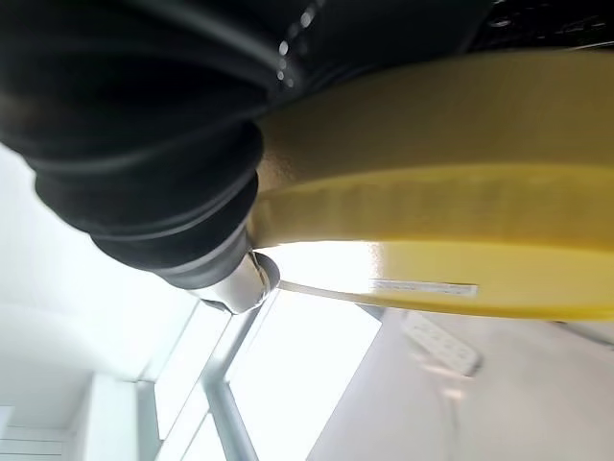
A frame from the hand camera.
Please report the distance between the lens and the point at (323, 118). Report lengths in cm. A rough figure will do. Number only. Answer: 8
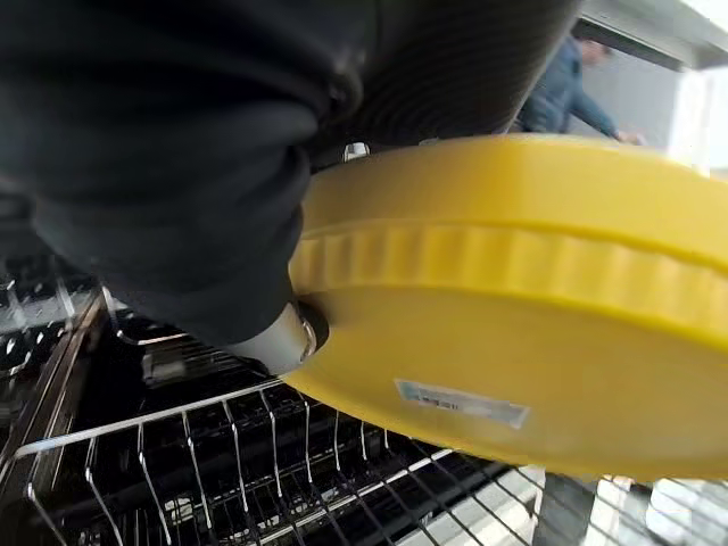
Please report the distance between the lens and the point at (621, 314). Report lengths in cm. A rough figure will do. Number only. Answer: 7
